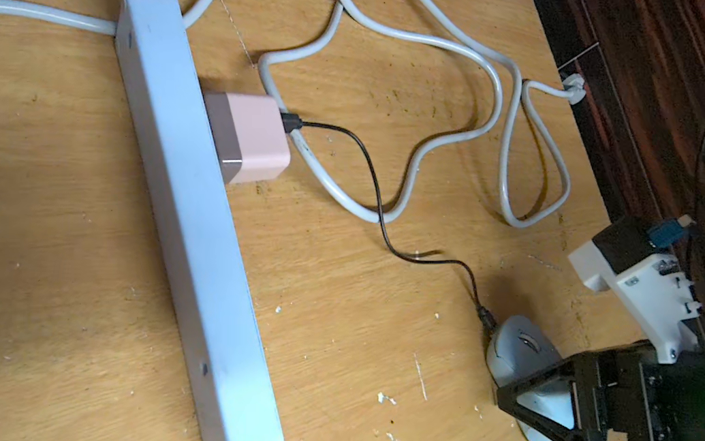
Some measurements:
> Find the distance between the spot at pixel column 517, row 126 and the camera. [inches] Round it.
It's about 21 inches away.
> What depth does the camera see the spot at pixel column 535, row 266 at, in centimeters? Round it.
48 centimeters or so.
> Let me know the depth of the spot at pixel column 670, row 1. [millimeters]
614 millimeters from the camera.
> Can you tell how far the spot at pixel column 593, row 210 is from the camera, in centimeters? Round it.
It's roughly 60 centimeters from the lens.
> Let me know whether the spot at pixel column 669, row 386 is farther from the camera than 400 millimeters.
No.
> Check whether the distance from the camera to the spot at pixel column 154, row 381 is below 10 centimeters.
No.
